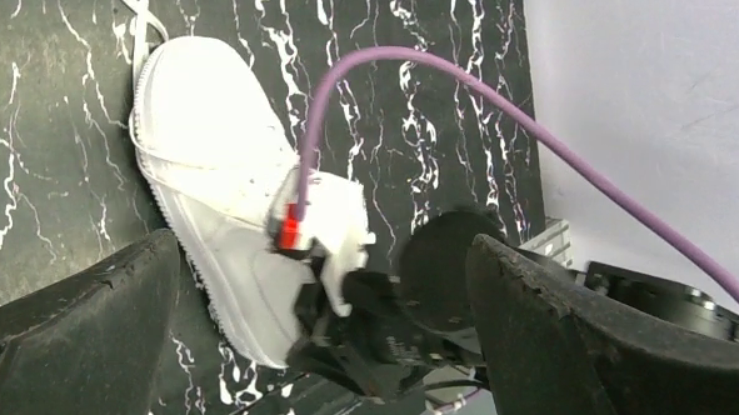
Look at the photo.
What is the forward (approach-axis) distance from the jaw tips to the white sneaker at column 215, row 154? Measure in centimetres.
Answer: 19.1 cm
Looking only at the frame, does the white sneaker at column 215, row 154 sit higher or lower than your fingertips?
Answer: Higher
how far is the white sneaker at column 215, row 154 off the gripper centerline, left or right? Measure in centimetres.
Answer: Left 8.3 cm
